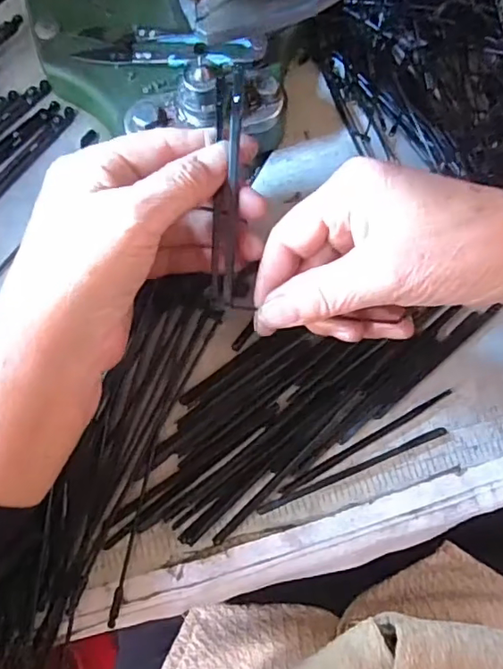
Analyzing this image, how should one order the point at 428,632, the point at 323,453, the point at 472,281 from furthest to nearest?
the point at 323,453, the point at 428,632, the point at 472,281

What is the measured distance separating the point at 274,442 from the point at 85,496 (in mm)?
91

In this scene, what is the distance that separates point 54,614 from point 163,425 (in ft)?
0.31

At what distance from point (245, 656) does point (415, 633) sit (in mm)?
137

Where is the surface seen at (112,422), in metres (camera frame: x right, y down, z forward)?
(-0.067, 0.042, 0.261)

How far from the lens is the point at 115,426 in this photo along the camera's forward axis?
0.26 m

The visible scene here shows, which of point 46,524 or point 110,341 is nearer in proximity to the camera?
point 110,341

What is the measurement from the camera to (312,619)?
327mm

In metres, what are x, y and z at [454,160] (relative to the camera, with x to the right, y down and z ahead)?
(0.111, -0.096, 0.299)

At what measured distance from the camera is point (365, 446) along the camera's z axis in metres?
0.27

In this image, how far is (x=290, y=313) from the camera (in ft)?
0.75

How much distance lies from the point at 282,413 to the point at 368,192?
113 mm

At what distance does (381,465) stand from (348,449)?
0.058 ft

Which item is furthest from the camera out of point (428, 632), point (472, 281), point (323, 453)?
point (323, 453)

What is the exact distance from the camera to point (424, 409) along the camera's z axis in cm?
27.4

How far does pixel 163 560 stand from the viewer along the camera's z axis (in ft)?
0.83

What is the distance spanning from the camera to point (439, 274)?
0.20 m

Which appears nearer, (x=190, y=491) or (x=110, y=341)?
(x=110, y=341)

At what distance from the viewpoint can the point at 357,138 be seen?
0.31m

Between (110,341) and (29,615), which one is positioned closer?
(110,341)

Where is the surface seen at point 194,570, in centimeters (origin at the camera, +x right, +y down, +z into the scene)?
(-2.6, 10.8, 24.8)

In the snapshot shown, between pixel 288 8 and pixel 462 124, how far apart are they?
13.7 centimetres

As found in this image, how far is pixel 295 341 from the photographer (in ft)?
0.90
